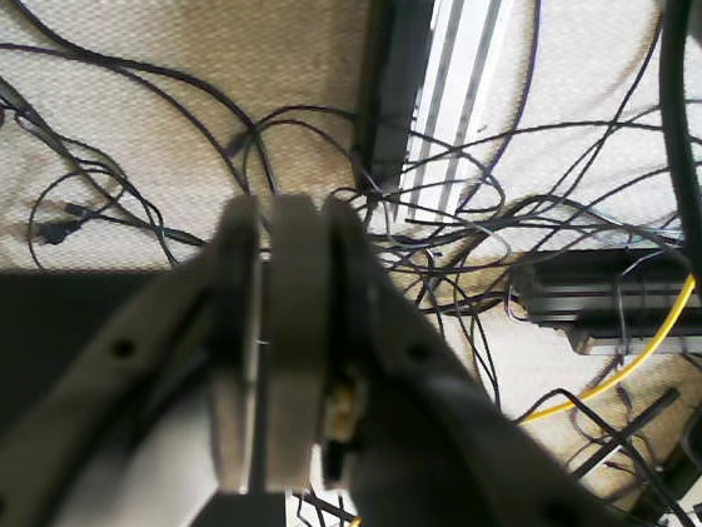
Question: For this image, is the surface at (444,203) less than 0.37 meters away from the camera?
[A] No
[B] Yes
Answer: A

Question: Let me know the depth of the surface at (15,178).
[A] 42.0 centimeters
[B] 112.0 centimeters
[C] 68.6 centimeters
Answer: C

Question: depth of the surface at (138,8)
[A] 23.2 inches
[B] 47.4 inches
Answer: A

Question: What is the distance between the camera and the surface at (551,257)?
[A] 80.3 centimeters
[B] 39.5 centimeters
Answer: A

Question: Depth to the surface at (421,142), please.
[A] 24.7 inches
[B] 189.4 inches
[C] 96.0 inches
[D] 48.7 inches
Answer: A

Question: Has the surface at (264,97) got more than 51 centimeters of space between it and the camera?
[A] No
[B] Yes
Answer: B

